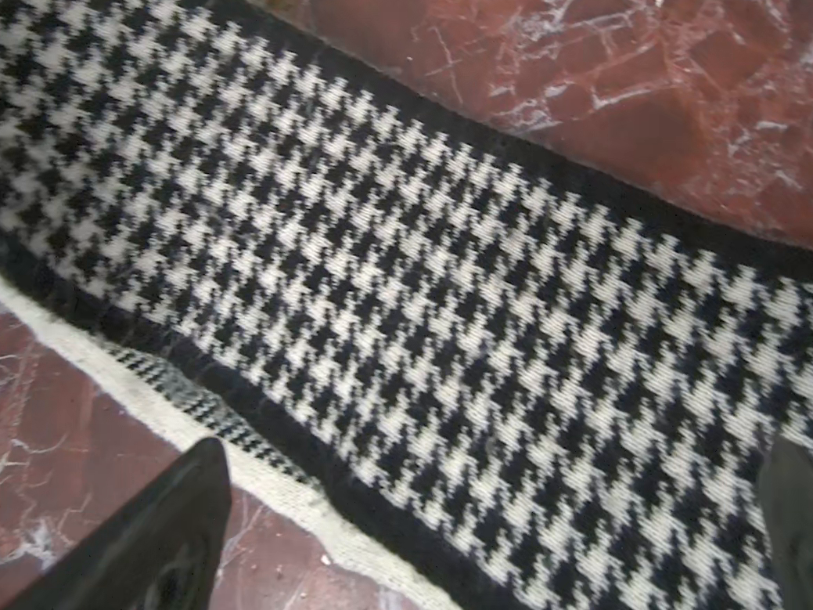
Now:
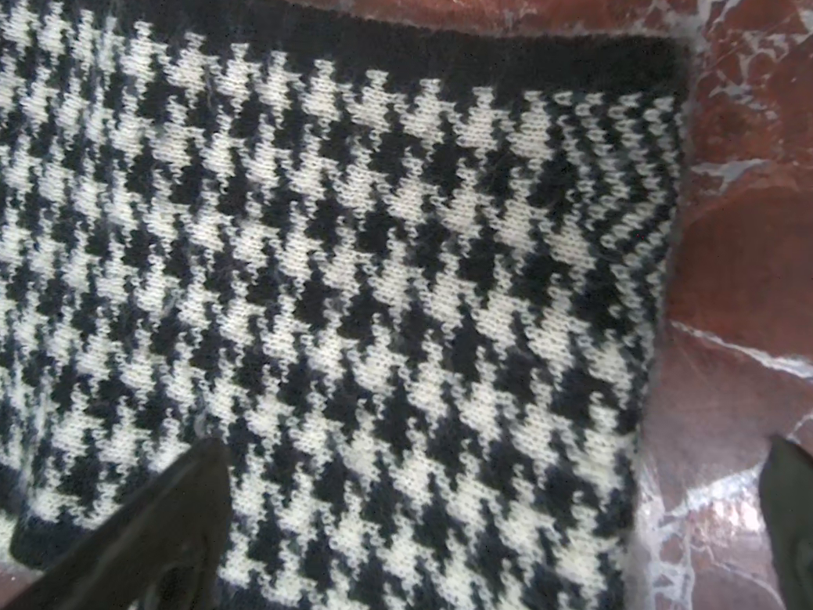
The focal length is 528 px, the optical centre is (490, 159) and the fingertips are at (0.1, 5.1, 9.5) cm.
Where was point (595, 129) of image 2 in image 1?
out of view
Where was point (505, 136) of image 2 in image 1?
[761, 302]
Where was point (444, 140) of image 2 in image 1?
[712, 293]
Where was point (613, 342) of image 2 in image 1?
out of view
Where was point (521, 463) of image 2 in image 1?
[753, 536]
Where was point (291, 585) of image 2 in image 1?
[539, 593]
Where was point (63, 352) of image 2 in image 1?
[393, 363]
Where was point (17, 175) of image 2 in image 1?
[385, 232]
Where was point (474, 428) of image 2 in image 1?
[714, 501]
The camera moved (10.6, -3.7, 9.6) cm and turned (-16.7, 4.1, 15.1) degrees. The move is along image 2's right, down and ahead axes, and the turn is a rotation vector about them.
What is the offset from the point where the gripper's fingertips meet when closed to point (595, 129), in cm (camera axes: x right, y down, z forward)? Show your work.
In image 1: out of view, so can't triangulate
Estimated depth ~ 14.8 cm
Right of the camera = (x - centre x) * depth / focal length = (595 - 490) * 14.8 / 528 = 2.9 cm
Down from the camera = (y - centre y) * depth / focal length = (129 - 159) * 14.8 / 528 = -0.8 cm
From the fingertips = (right, down, depth) - fingertips = (2.9, -0.8, 14.8) - (0.1, 5.1, 9.5) = (2.8, -5.9, 5.3) cm
Would the fingertips close on that exact spot? no
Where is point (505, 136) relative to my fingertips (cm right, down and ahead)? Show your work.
In image 1: (761, 302)
Lens distortion: small
Without the rotation = (761, 302) rotated by (16.7, -4.1, -15.1) degrees = (718, 78)
Disparity in x = 718 - 505 = 213 px
Pixels from centre = 718 - 490 = 228 px
Depth = (focal length * move right - pixels from centre * move ahead) / disparity = (528 * 10.6 - 228 * 9.6) / 213 = (5596.8 - 2188.8) / 213 = 3408 / 213 = 16.0 cm
Right of the camera = (x - centre x) * depth / focal length = (505 - 490) * 16.0 / 528 = 0.5 cm
Down from the camera = (y - centre y) * depth / focal length = (136 - 159) * 16.0 / 528 = -0.7 cm
From the fingertips = (right, down, depth) - fingertips = (0.5, -0.7, 16.0) - (0.1, 5.1, 9.5) = (0.4, -5.8, 6.5) cm
Would the fingertips close on that exact spot? no
